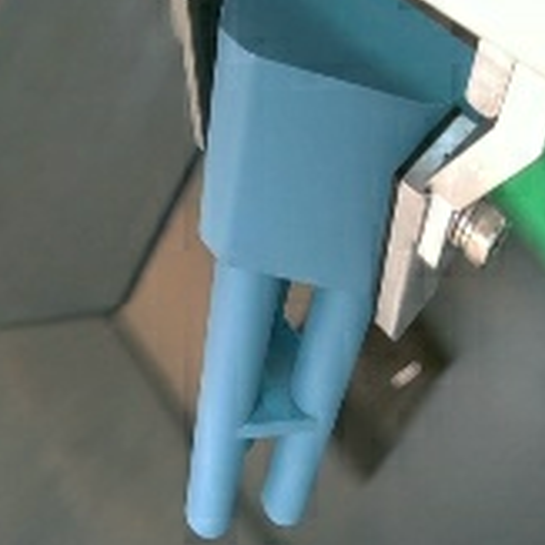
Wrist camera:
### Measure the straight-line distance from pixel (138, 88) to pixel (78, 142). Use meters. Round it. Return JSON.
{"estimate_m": 0.07}

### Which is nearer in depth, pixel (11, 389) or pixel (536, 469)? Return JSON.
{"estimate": "pixel (536, 469)"}

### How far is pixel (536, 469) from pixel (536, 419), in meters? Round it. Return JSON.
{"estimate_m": 0.03}

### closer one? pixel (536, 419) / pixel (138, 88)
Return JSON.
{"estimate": "pixel (536, 419)"}

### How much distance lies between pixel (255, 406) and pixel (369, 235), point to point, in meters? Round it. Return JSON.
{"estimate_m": 0.07}

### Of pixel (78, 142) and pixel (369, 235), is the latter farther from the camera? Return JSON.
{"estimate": false}

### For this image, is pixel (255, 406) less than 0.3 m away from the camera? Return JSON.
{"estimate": true}

